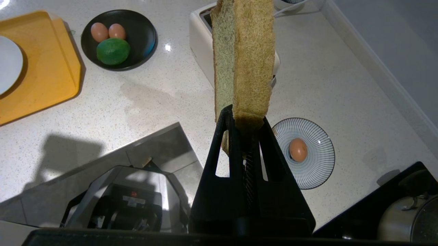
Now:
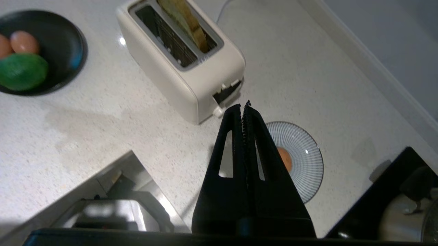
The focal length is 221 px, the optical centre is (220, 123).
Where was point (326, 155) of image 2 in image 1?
[339, 154]
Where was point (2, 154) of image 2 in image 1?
[88, 108]
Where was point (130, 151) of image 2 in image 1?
[178, 122]
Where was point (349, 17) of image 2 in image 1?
[375, 42]
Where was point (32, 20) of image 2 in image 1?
[123, 17]
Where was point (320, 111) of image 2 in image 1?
[339, 117]
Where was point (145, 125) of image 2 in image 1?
[192, 105]
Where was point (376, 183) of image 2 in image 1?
[382, 187]
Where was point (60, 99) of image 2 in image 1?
[133, 75]
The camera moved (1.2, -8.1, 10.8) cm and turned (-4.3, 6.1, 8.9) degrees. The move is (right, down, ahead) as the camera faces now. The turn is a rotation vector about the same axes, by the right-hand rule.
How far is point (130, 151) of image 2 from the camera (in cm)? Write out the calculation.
Same point in image 1: (178, 122)
Lens distortion: small
Without the rotation = (178, 122) rotated by (4.3, -6.1, -8.9) degrees = (152, 114)
Shift in y = 114 - 151 = -37 px
Pixels from centre = 114 - 123 = -9 px
Depth = (focal length · move down - pixels from centre · move ahead) / shift = (221 · (-8.1) - (-9) · 10.8) / (-37) = (-1790.1 - (-97.2)) / (-37) = -1692.9 / (-37) = 45.8 cm
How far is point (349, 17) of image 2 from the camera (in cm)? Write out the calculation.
Same point in image 1: (375, 42)
Lens distortion: small
Without the rotation = (375, 42) rotated by (4.3, -6.1, -8.9) degrees = (332, 8)
Shift in x = 332 - 349 = -17 px
Pixels from centre = 332 - 220 = 112 px
Depth = (focal length · move right - pixels from centre · move ahead) / shift = (221 · 1.2 - 112 · 10.8) / (-17) = (265.2 - 1209.6) / (-17) = -944.4 / (-17) = 55.6 cm
